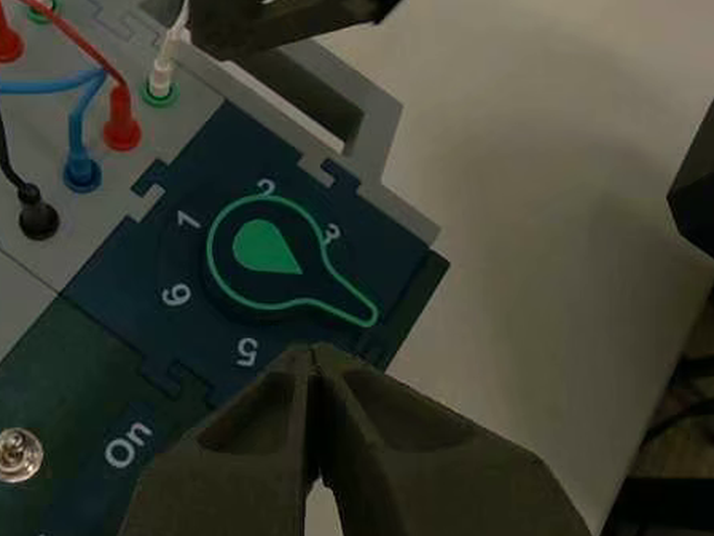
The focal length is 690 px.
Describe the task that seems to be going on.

A gripper seems to be reaching toward a rotary dial on a task board, perhaps to turn it.

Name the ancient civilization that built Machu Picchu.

Machu Picchu was built by the Inca civilization.

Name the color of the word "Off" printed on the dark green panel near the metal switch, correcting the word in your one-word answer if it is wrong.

On

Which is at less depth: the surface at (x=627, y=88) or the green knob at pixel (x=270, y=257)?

the green knob at pixel (x=270, y=257)

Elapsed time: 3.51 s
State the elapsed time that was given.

The elapsed time is 3.51 s.

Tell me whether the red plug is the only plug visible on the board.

No, there are others.

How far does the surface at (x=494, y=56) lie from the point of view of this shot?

~42.5 cm

